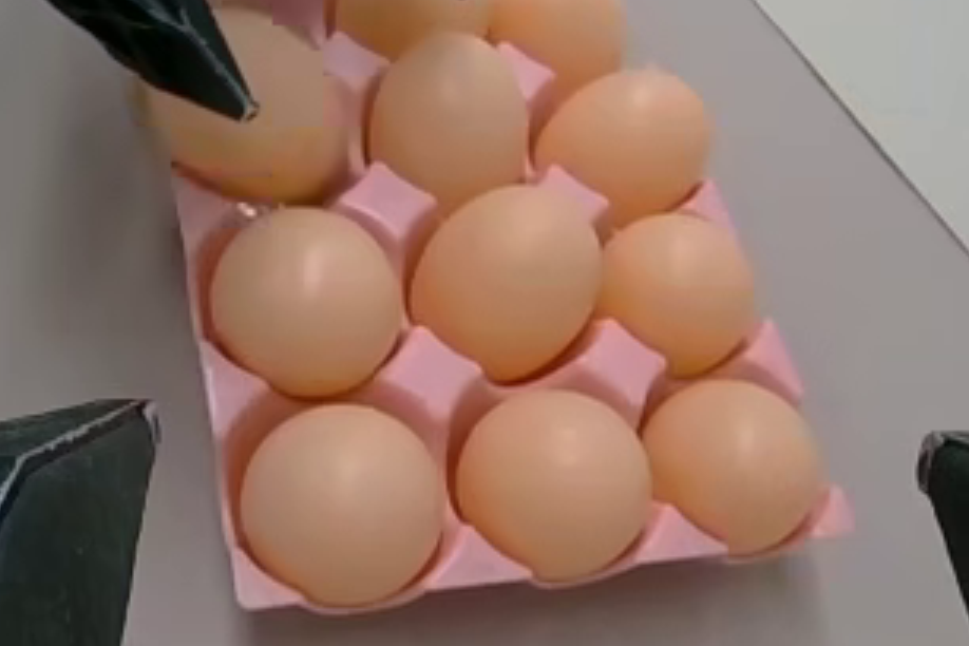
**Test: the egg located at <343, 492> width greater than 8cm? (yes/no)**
no

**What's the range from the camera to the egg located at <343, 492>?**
9.0in

